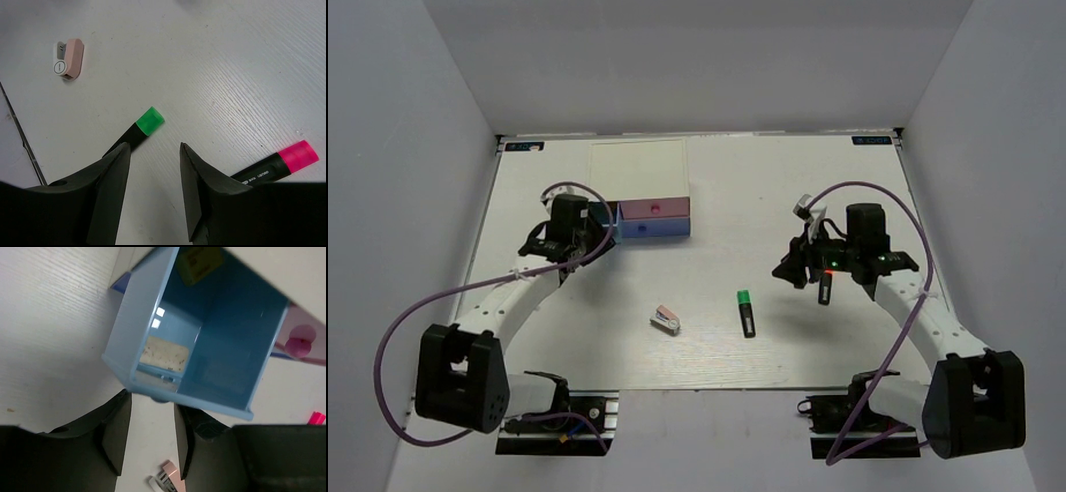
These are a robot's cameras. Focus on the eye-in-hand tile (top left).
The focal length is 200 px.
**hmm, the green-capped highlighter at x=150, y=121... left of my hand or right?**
Going by the photo, left.

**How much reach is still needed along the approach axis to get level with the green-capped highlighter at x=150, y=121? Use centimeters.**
About 9.2 cm along the axis.

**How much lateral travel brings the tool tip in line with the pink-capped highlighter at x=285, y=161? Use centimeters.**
Looks like 14.0 cm to the right.

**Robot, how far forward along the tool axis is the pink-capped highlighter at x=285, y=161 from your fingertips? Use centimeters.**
2.6 cm forward.

